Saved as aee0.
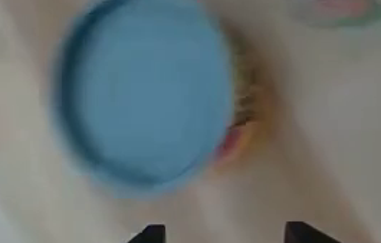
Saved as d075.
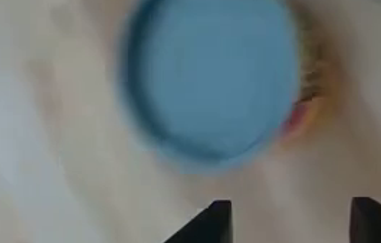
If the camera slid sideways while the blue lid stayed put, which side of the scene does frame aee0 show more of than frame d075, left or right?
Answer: Right.
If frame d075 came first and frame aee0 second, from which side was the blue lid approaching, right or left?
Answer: Right.
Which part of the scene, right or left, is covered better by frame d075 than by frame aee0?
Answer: Left.
